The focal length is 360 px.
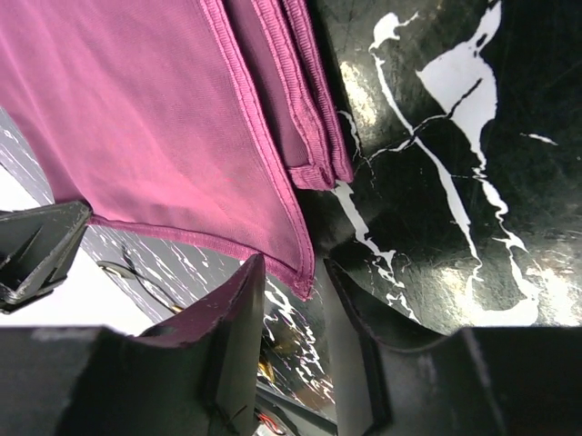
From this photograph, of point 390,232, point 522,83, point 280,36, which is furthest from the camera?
point 390,232

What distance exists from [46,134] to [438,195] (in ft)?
0.913

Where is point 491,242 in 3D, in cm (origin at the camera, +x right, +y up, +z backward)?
(5.2, -0.6, -9.3)

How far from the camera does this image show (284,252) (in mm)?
158

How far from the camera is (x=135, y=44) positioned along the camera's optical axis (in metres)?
0.128

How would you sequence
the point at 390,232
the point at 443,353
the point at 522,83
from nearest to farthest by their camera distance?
the point at 443,353 < the point at 522,83 < the point at 390,232

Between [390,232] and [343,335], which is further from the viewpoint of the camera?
[390,232]

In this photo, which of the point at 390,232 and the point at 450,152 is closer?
the point at 450,152

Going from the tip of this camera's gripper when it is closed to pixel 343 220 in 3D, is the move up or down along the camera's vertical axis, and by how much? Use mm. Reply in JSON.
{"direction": "up", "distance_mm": 20}

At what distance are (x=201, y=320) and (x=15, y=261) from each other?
0.837ft

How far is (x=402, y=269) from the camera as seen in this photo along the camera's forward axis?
0.123 m

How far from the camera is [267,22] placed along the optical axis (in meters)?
0.086

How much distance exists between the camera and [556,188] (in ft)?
0.244

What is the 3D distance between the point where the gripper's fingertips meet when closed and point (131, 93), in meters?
0.101

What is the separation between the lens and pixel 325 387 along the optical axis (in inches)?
10.69

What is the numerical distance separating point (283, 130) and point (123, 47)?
7.7 cm

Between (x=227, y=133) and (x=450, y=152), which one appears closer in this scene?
(x=450, y=152)

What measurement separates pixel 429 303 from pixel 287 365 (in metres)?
0.199

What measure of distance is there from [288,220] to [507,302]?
7.7cm

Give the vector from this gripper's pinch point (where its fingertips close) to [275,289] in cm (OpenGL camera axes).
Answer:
(-0.9, -1.9, -5.4)

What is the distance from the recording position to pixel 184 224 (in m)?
0.212

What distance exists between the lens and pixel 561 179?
73 millimetres

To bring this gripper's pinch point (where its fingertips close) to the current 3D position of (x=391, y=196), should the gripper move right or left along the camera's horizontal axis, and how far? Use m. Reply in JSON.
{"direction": "right", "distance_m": 0.030}

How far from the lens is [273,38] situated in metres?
0.088

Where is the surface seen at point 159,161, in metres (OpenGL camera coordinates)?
(-0.066, 0.030, -0.174)

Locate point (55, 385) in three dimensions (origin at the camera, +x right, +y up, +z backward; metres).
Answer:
(-0.021, -0.015, -0.031)

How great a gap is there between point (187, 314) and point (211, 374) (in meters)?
0.030
